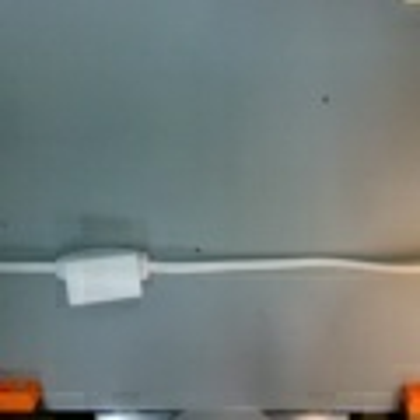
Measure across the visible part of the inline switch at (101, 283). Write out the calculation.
Actual size ≈ 3.4 cm
Edge pixels: (101, 250), (101, 302)
Apparent size = 302 - 250 = 52 px
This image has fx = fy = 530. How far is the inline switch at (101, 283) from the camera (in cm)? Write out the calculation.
Distance from the camera = focal length · actual size / apparent size = 530 · 3.4 / 52 = 34.7 cm
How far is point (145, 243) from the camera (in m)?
0.345
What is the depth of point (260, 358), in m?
0.376
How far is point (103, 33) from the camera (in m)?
0.300
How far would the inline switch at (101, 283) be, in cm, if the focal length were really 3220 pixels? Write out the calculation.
Distance from the camera = focal length · actual size / apparent size = 3220 · 3.4 / 52 = 210.5 cm
